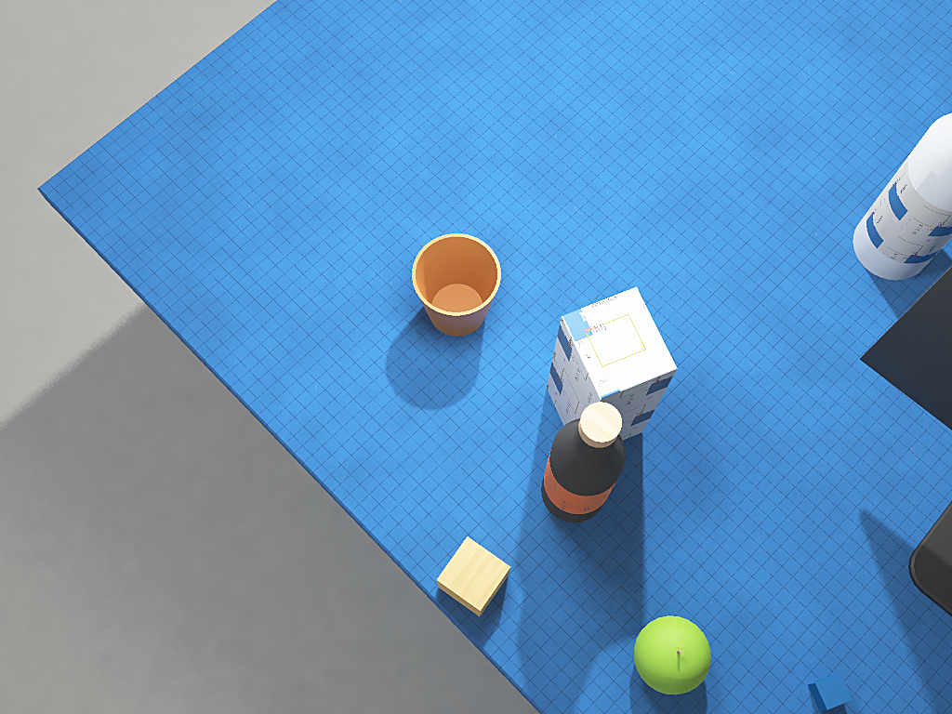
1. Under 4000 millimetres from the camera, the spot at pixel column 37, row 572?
Yes.
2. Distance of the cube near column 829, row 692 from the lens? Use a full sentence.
Relative to the camera, the cube near column 829, row 692 sits at a depth of 967 millimetres.
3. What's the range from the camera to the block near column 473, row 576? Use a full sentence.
The depth of the block near column 473, row 576 is 975 millimetres.
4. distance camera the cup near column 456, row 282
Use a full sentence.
In camera coordinates, the cup near column 456, row 282 has a depth of 1105 millimetres.
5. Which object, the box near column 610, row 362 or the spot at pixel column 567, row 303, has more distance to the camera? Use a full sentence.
From the camera's viewpoint, the farther of the box near column 610, row 362 and the spot at pixel column 567, row 303 is the spot at pixel column 567, row 303.
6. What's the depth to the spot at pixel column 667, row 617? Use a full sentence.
The distance from the camera to the spot at pixel column 667, row 617 is 968 millimetres.
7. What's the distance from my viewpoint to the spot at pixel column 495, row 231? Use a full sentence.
The range from the camera to the spot at pixel column 495, row 231 is 1131 millimetres.
